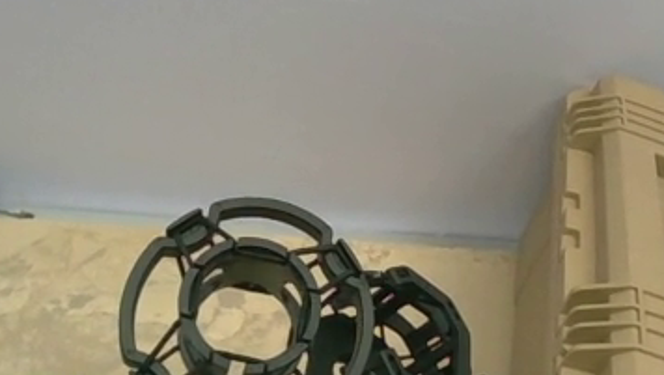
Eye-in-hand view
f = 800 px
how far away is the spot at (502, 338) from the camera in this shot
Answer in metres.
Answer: 0.747 m
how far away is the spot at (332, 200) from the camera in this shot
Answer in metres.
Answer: 0.810 m
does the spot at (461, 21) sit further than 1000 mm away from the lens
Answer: no
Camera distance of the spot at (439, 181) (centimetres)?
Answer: 82.0 cm
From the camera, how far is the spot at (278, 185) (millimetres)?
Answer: 787 mm
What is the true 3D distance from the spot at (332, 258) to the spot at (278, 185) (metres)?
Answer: 0.474 m
